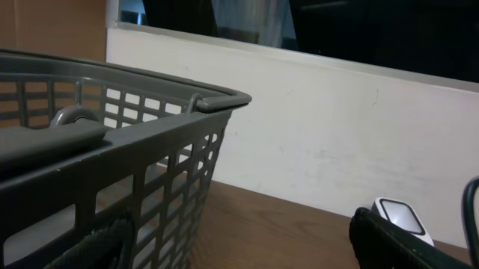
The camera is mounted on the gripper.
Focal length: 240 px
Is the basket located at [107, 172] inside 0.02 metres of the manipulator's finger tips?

no

